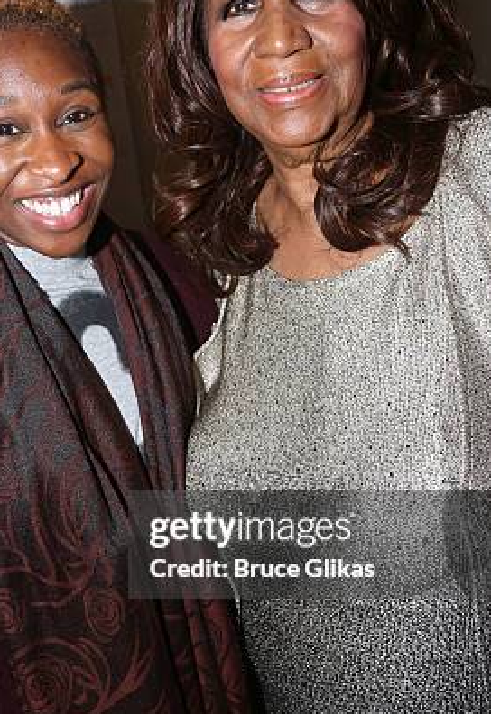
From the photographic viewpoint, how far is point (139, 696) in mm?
909

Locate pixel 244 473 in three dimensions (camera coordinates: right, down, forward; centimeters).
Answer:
(0, 13, 94)

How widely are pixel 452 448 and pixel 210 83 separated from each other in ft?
1.71

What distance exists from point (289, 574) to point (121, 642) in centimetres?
19

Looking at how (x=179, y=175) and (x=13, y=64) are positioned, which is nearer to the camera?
(x=13, y=64)

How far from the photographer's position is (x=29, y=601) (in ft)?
2.91

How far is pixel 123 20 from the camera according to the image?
149 cm

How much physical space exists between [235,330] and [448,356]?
0.28 m

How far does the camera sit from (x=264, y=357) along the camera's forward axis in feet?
3.21

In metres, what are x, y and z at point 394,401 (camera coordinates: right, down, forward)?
(0.15, 0.04, 0.86)

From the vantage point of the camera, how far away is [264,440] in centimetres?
94

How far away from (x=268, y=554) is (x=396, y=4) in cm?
60

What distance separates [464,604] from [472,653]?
46 mm

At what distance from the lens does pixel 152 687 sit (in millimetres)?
915

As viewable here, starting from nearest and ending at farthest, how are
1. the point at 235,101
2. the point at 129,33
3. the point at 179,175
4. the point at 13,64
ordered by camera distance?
the point at 13,64, the point at 235,101, the point at 179,175, the point at 129,33

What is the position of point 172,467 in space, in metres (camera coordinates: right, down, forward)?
(-0.08, 0.12, 0.96)

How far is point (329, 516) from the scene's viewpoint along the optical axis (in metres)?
0.90

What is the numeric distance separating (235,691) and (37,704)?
0.22m

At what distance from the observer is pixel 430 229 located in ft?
2.94

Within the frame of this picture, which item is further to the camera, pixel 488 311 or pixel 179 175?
pixel 179 175

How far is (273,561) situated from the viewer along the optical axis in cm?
95

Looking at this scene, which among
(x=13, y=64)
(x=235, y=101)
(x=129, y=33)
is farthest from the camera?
(x=129, y=33)

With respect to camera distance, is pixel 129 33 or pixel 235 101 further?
pixel 129 33
